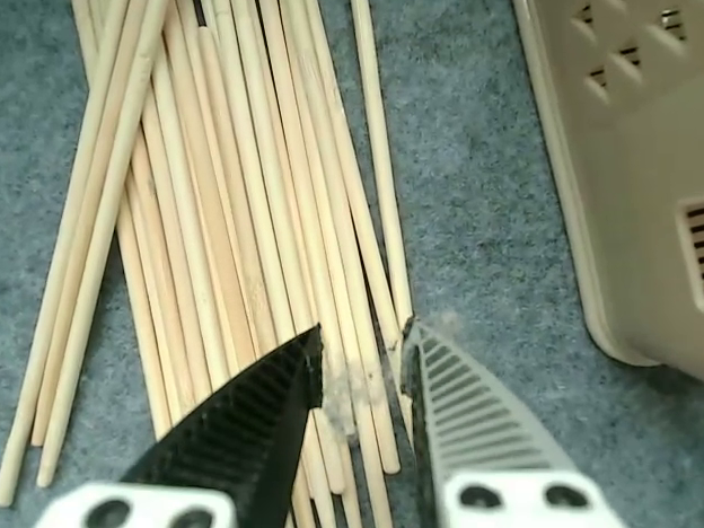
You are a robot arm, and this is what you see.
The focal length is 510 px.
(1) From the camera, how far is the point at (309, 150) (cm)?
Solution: 15 cm
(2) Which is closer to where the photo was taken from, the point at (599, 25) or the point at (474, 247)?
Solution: the point at (599, 25)
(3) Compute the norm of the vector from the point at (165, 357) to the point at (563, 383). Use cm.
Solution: 12 cm
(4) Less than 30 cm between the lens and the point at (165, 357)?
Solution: yes
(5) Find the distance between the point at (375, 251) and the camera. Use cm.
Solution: 15 cm
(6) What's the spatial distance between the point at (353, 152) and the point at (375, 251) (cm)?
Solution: 3 cm
